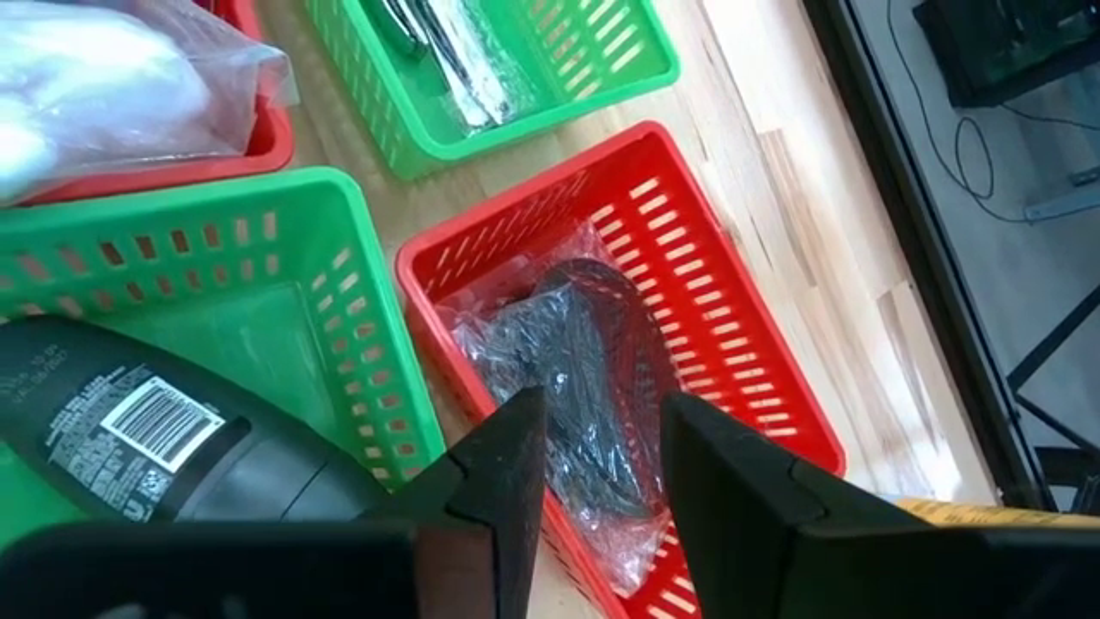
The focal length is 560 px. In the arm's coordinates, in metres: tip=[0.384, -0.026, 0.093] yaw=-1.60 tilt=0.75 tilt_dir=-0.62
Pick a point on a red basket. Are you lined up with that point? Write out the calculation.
Red basket: pixel (624, 188)
Spot straight below the gripper: (446, 426)
Gap right in the image: about 0.056 m
Gap up in the image: about 0.091 m
Image right, in the arm's axes = (cos(yaw), sin(yaw)) = (cos(-1.60), sin(-1.60)) = (-0.029, -1.000)
Image up, in the arm's axes = (-sin(yaw), cos(yaw)) = (1.000, -0.029)
Move = gap right * image right + gap up * image up = 0.056 * (-0.029, -1.000) + 0.091 * (1.000, -0.029) = (0.089, -0.059) m
Goal = tip + move = (0.384, -0.026) + (0.089, -0.059) = (0.473, -0.085) m
Length of the move = sqrt(0.089^2 + (-0.059)^2) = 0.107 m
Lined up (within 0.02 m)? 0.107 >= 0.02, so no
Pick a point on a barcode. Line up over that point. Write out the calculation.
Barcode: pixel (158, 420)
Spot straight below the gripper: (446, 426)
Gap right in the image: about -0.082 m
Gap up in the image: about -0.001 m
Image right, in the arm's axes = (cos(yaw), sin(yaw)) = (cos(-1.60), sin(-1.60)) = (-0.029, -1.000)
Image up, in the arm's axes = (-sin(yaw), cos(yaw)) = (1.000, -0.029)
Move = gap right * image right + gap up * image up = -0.082 * (-0.029, -1.000) + (-0.001) * (1.000, -0.029) = (0.001, 0.082) m
Goal = tip + move = (0.384, -0.026) + (0.001, 0.082) = (0.385, 0.056) m
Length of the move = sqrt(0.001^2 + 0.082^2) = 0.082 m
Lined up before moving (within 0.02 m)? 0.082 >= 0.02, so no
